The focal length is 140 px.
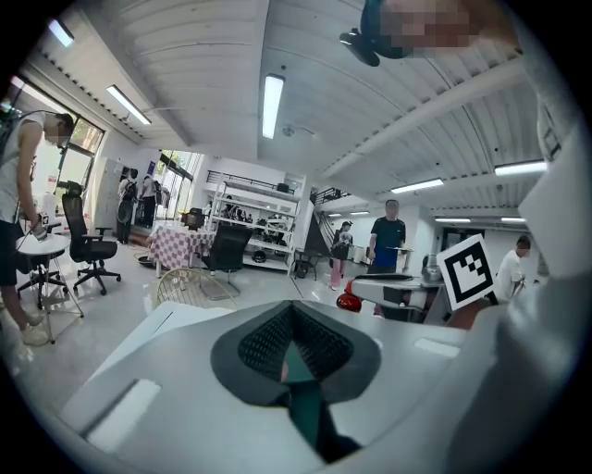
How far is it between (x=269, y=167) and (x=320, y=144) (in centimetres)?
151.4

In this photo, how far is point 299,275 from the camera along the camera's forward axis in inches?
130.01

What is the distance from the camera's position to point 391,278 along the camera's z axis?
190 millimetres

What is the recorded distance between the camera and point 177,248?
1.457 metres

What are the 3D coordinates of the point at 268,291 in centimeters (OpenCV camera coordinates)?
(-38.9, 95.3, 223.6)

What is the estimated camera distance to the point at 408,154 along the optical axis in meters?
1.929

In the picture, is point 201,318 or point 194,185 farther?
point 194,185

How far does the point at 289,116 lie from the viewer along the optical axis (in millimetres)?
1892

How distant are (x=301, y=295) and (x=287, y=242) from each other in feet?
6.247

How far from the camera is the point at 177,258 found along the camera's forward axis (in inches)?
57.51

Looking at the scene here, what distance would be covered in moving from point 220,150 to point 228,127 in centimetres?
95.1

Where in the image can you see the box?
[302, 406]

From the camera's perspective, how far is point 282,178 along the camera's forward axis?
229.79 inches

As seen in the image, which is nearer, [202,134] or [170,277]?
[170,277]

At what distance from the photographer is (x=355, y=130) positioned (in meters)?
1.894

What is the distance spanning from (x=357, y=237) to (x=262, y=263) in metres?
4.557

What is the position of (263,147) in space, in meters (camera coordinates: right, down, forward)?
(-0.686, -2.091, 2.999)

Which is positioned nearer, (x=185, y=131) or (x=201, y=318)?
(x=201, y=318)
